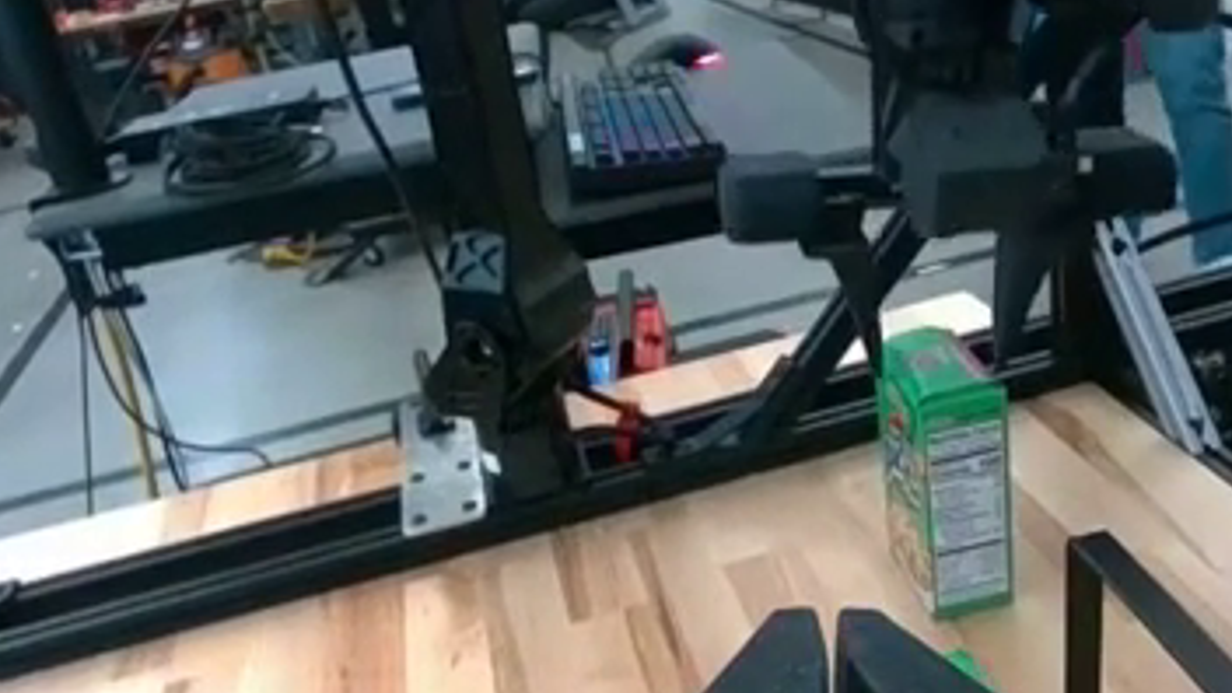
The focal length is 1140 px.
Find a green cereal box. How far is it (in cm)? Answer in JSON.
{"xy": [943, 407], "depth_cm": 50.1}
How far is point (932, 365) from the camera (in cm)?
51.9
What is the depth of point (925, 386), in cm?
50.4
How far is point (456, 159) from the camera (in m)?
0.580
